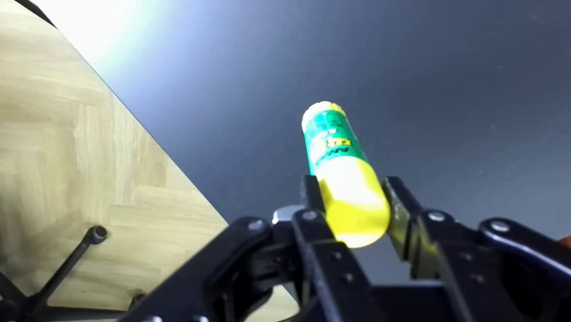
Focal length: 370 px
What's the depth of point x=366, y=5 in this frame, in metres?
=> 0.297 m.
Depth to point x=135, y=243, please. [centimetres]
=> 132.7 cm.
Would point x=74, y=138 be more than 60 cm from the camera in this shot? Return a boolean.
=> True
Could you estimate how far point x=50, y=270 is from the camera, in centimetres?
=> 136.2 cm.
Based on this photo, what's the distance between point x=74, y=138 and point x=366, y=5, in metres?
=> 1.065 m.
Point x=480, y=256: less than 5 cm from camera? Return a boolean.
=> False
